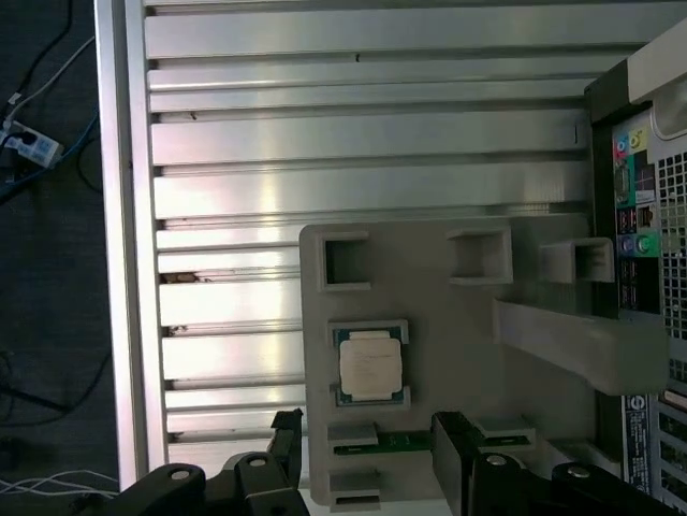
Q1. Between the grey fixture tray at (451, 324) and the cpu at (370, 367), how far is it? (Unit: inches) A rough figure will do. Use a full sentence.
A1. The vector from the cpu at (370, 367) to the grey fixture tray at (451, 324) has a length of 3 inches.

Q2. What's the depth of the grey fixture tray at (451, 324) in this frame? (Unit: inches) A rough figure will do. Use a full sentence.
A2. The camera is separated from the grey fixture tray at (451, 324) by 12 inches.

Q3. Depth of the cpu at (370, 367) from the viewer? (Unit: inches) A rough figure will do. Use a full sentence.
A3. The cpu at (370, 367) lies at roughly 12 inches from the camera.

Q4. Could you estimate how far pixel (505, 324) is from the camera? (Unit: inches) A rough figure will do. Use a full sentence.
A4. Along the camera's viewing axis, pixel (505, 324) is 12 inches out.

